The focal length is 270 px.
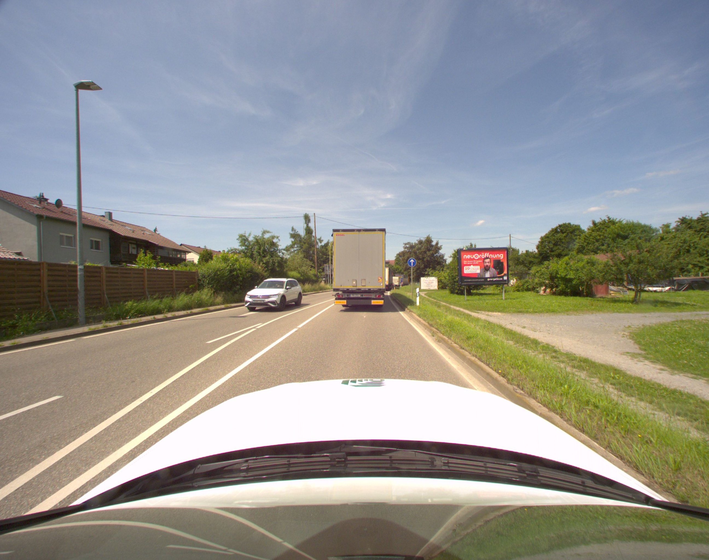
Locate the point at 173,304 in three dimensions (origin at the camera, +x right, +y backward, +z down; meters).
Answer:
(-8.79, -12.56, 1.23)

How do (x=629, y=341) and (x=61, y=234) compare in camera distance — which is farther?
(x=61, y=234)

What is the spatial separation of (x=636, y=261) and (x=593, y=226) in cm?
4122

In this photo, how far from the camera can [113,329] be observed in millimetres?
8387

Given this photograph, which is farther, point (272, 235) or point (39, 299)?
point (272, 235)

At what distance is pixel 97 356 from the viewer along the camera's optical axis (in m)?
5.49

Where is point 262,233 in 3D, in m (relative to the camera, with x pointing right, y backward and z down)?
(-9.67, -26.41, -4.36)

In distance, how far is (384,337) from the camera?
7102mm

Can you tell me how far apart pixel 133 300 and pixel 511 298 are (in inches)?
919

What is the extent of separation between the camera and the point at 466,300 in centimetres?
2056

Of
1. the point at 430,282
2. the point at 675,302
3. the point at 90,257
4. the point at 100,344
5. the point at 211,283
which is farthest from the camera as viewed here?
the point at 430,282

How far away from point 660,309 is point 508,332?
1384 centimetres

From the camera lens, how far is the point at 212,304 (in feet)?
49.9

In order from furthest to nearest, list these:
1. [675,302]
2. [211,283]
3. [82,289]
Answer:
[675,302] > [211,283] > [82,289]

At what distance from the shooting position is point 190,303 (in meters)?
13.8

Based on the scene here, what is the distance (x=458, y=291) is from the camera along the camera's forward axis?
26404mm

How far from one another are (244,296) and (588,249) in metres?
57.5

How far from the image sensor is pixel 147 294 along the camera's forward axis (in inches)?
473

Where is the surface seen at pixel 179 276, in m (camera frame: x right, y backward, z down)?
(-9.71, -14.27, -0.12)

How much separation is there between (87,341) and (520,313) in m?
17.6

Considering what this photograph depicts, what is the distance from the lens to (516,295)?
23558 mm

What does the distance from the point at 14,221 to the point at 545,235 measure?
80.7 m
